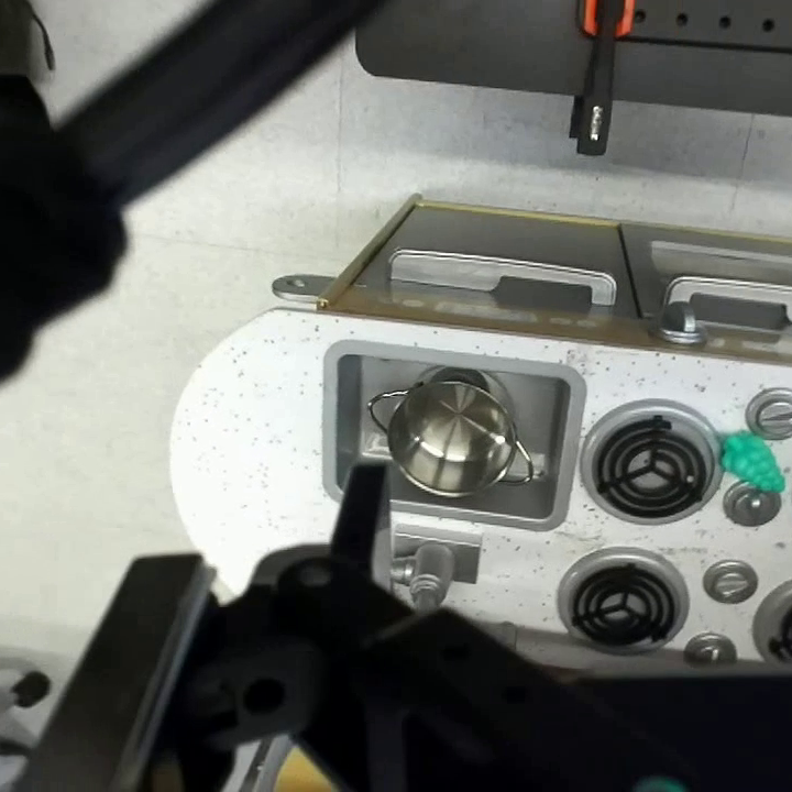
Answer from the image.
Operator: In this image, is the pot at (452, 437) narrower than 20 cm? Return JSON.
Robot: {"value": true}
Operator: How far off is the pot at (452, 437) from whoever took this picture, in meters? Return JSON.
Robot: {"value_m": 0.837}
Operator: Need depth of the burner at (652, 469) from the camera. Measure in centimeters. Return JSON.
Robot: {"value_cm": 78.1}
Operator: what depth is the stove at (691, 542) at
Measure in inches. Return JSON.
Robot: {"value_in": 32.2}
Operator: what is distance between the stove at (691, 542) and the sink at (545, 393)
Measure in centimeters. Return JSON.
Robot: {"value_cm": 21.3}
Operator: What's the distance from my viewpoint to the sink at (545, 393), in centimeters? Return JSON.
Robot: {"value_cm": 80.3}
